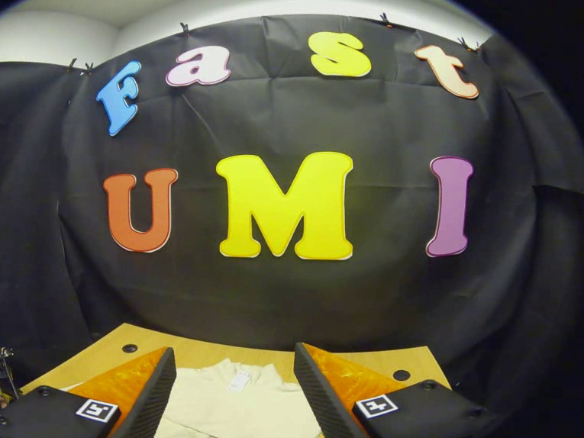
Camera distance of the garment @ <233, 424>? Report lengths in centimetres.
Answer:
approximately 34.0 cm
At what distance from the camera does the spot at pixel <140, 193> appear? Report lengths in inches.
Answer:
approximately 29.1 in
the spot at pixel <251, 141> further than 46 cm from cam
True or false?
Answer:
true
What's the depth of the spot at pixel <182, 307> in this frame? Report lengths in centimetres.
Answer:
approximately 73.8 cm
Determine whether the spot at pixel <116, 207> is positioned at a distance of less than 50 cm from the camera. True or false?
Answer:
false
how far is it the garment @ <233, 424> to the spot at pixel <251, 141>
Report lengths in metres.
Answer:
approximately 0.854 m
